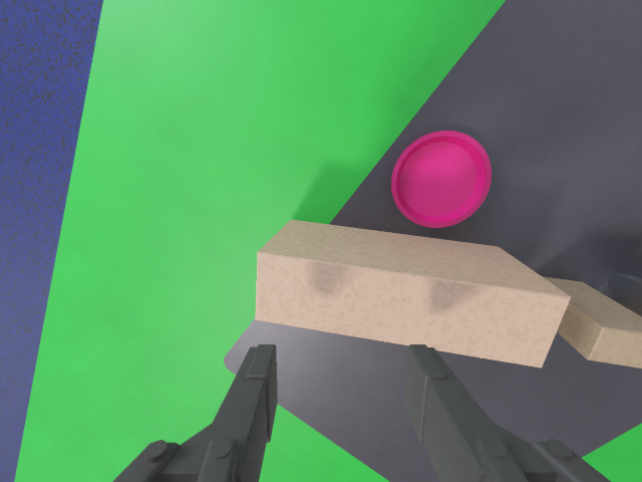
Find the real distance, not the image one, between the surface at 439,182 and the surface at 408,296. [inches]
3.7

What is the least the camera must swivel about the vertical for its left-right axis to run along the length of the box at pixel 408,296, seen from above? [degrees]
6

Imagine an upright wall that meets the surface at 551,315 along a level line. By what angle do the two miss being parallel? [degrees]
90

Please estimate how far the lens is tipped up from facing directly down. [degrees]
19

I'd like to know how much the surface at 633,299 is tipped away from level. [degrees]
90

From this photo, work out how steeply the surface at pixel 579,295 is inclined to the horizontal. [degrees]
90

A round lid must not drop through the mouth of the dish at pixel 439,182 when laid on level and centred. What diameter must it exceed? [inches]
2.2

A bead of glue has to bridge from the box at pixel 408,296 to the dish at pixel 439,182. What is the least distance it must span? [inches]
0.4

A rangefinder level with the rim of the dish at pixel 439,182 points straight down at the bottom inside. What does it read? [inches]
0.3

